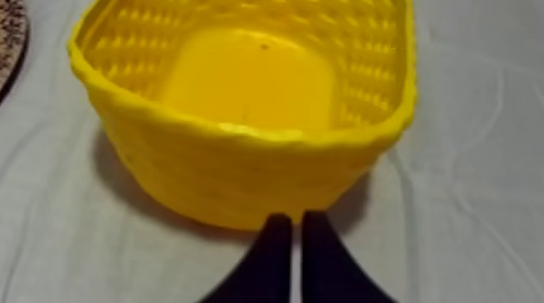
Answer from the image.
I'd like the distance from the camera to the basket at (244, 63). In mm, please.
388 mm
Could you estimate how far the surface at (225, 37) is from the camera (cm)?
40.5 cm
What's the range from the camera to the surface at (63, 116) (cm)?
32.9 cm
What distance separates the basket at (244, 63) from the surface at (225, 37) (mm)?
35 mm
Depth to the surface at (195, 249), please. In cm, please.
28.4 cm
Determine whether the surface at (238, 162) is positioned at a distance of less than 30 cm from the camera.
yes
